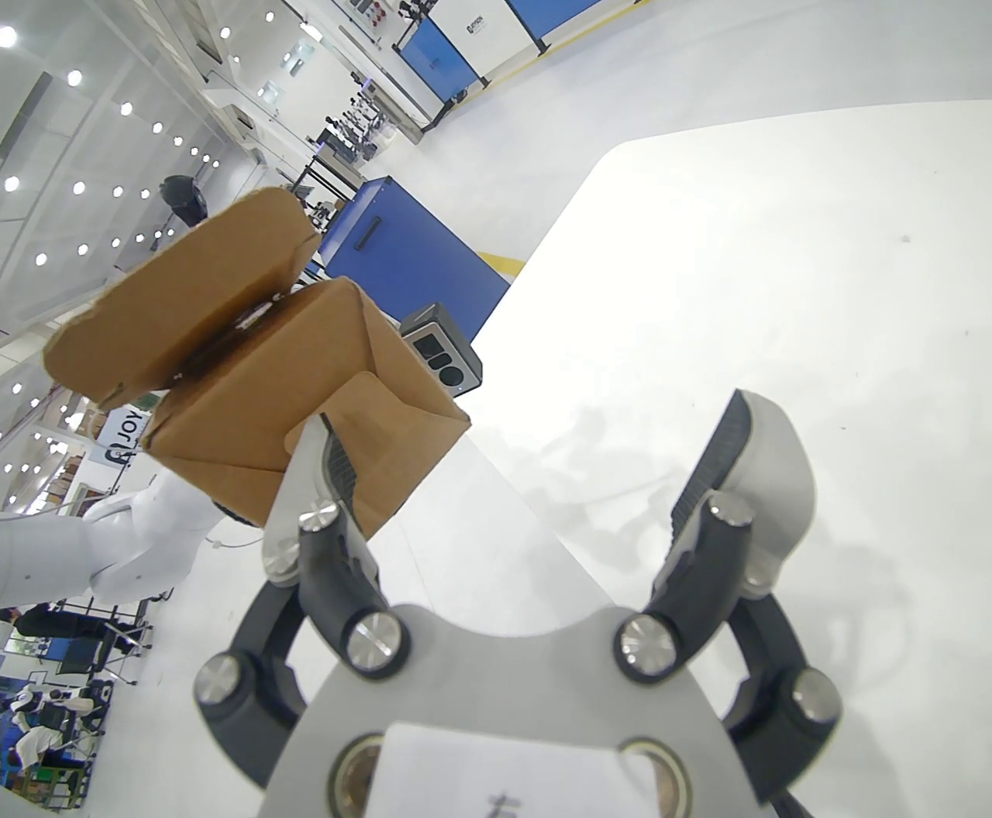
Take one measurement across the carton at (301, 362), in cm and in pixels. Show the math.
Real span: about 8.3 cm
Opposite edges: (170, 468), (375, 304)
Apparent span = sqrt((375 - 170)^2 + (468 - 304)^2) = 263 px
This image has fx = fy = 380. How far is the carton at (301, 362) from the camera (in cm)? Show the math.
Depth = focal length * real span / apparent span = 380 * 8.3 / 263 = 12.0 cm
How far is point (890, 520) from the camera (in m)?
0.24
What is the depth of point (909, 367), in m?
0.28
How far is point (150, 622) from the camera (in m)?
3.81
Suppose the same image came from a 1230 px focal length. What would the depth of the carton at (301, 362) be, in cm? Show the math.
Depth = focal length * real span / apparent span = 1230 * 8.3 / 263 = 38.8 cm
